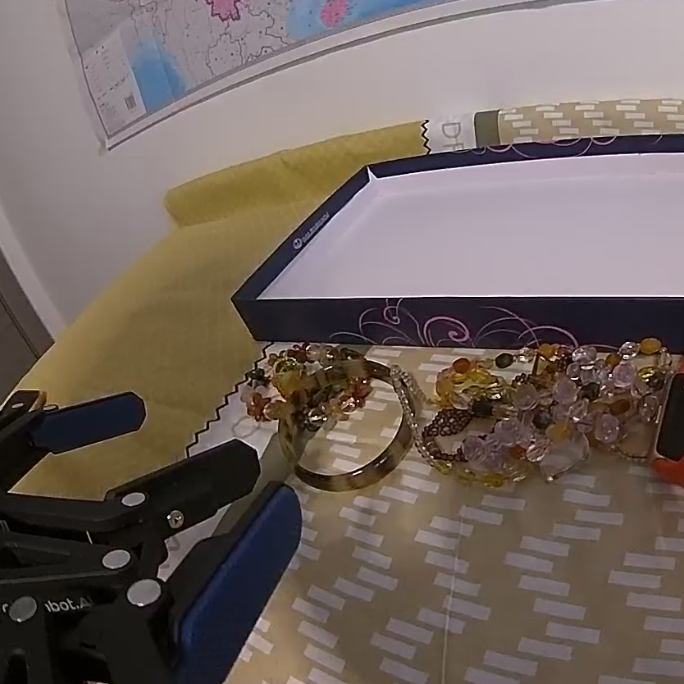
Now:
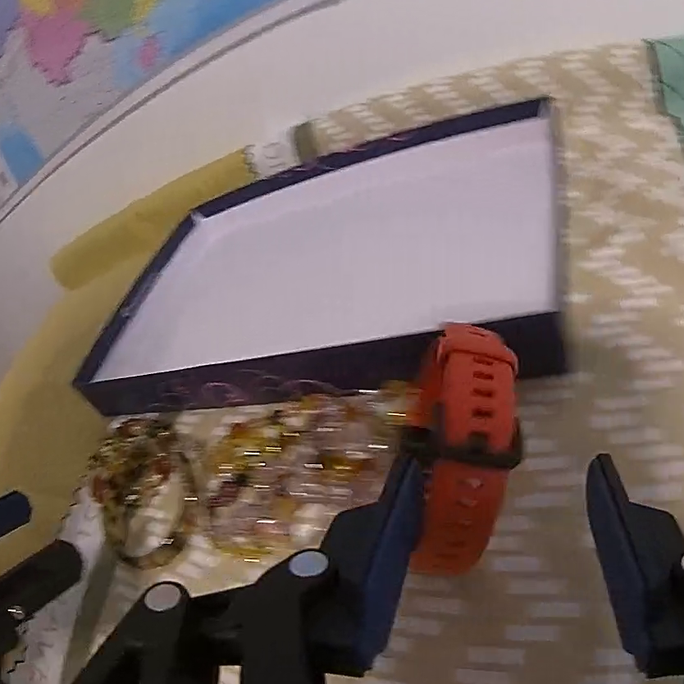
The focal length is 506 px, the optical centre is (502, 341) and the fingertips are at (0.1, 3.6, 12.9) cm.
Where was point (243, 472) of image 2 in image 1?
[479, 402]
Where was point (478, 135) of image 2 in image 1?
[673, 156]
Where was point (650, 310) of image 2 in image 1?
out of view
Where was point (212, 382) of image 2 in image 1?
[439, 316]
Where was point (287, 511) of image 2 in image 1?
[551, 438]
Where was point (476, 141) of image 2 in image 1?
[669, 160]
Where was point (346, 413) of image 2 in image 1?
[606, 358]
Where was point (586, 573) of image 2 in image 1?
out of view
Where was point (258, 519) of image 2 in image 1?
[513, 443]
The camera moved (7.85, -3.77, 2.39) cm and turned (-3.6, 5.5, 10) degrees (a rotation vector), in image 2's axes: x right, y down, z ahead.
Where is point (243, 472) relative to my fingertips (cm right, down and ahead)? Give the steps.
Match in image 1: (479, 402)
Lens distortion: too large to triangulate
Depth ≈ 17.6 cm
Right of the camera ≈ -10.3 cm
Down from the camera ≈ 5.2 cm
Offset = (right, down, depth) - fingertips = (-10.3, 5.2, 17.6) - (0.1, 3.6, 12.9) = (-10.4, 1.6, 4.7) cm
If I closed now, would that point be between the fingertips? no
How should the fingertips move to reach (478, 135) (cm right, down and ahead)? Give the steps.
Match in image 1: (673, 156)
Lens distortion: too large to triangulate
Depth ≈ 30.1 cm
Right of the camera ≈ -1.5 cm
Down from the camera ≈ -13.0 cm
Offset = (right, down, depth) - fingertips = (-1.5, -13.0, 30.1) - (0.1, 3.6, 12.9) = (-1.6, -16.6, 17.2) cm
If I closed now, would that point be between the fingertips? no
